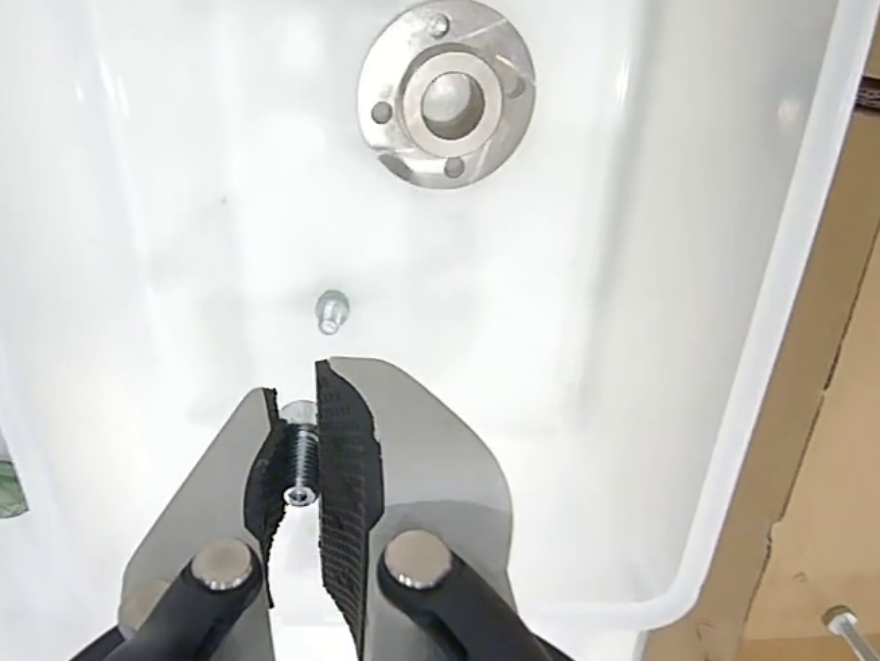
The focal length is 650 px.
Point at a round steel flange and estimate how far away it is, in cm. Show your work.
Pixel: (446, 80)
Edges: (358, 94), (534, 94)
Size in pixels = 534 - 358 = 176 px
Real size: about 5.5 cm
Depth = focal length * real size / size in pixels = 650 * 5.5 / 176 = 20.3 cm
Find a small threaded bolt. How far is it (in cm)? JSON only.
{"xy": [308, 455], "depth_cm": 12.6}
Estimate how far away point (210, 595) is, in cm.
8.3
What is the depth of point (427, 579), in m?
0.082
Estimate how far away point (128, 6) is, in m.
0.201
